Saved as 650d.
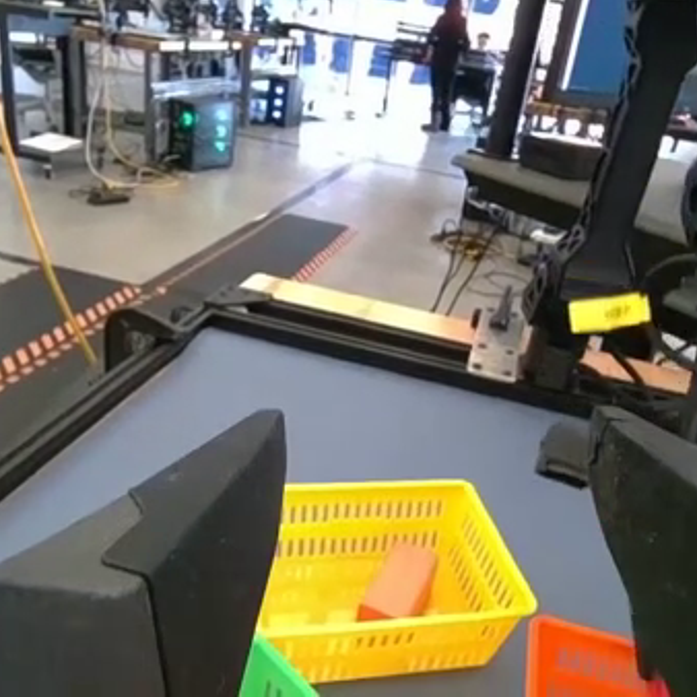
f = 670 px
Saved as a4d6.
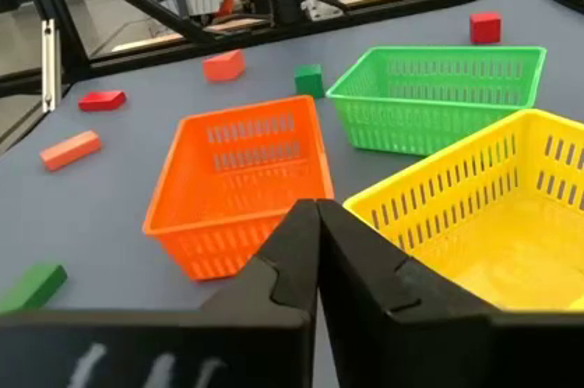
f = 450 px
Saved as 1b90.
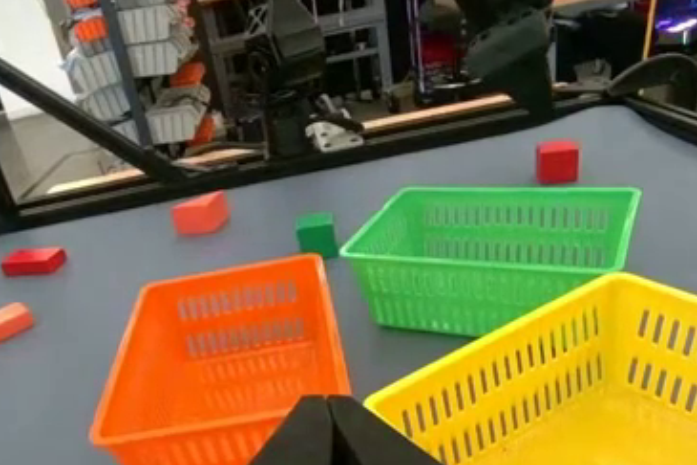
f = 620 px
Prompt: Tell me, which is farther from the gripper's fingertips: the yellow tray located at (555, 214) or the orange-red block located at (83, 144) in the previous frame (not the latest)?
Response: The orange-red block

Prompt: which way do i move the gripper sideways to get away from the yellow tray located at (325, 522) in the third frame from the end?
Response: Right

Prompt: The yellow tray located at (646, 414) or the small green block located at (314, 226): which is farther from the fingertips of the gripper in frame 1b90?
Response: The small green block

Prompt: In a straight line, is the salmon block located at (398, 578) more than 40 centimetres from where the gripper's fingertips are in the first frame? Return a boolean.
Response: False

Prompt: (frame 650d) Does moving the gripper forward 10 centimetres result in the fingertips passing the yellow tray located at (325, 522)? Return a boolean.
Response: False

